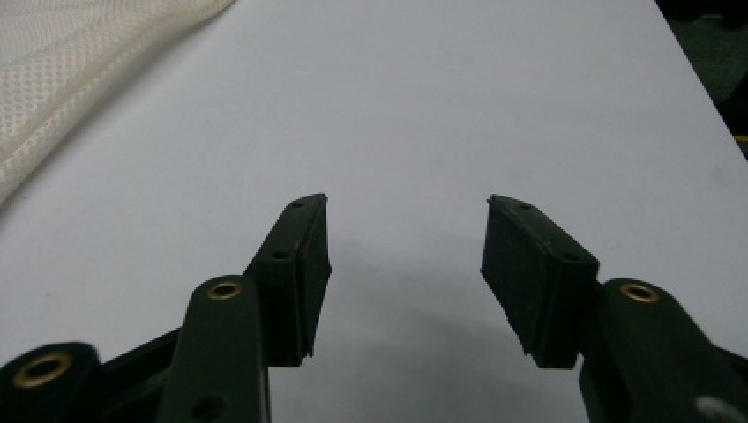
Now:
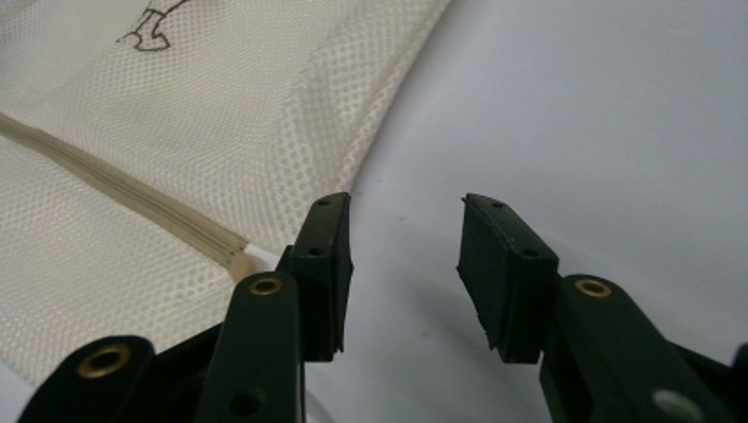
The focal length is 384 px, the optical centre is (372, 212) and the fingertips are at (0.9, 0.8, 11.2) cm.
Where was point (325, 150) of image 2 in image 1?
out of view
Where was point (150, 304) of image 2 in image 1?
out of view
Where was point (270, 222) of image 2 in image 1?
out of view
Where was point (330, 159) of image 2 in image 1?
out of view
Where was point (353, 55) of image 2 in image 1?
[32, 74]
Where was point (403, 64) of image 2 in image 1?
[87, 87]
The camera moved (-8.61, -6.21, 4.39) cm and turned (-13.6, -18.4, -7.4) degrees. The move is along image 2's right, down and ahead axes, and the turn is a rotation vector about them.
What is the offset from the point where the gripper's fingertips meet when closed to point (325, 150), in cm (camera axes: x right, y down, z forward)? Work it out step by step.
In image 1: out of view, so can't triangulate
Estimated depth ~ 15.6 cm
Right of the camera = (x - centre x) * depth / focal length = (325 - 372) * 15.6 / 384 = -1.9 cm
Down from the camera = (y - centre y) * depth / focal length = (150 - 212) * 15.6 / 384 = -2.5 cm
Offset = (right, down, depth) - fingertips = (-1.9, -2.5, 15.6) - (0.9, 0.8, 11.2) = (-2.8, -3.3, 4.4) cm
Between the fingers? no
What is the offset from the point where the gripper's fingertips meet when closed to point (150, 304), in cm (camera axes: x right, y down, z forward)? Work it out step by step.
In image 1: out of view, so can't triangulate
Estimated depth ~ 15.1 cm
Right of the camera = (x - centre x) * depth / focal length = (150 - 372) * 15.1 / 384 = -8.7 cm
Down from the camera = (y - centre y) * depth / focal length = (304 - 212) * 15.1 / 384 = 3.6 cm
Offset = (right, down, depth) - fingertips = (-8.7, 3.6, 15.1) - (0.9, 0.8, 11.2) = (-9.6, 2.8, 3.9) cm
Between the fingers? no
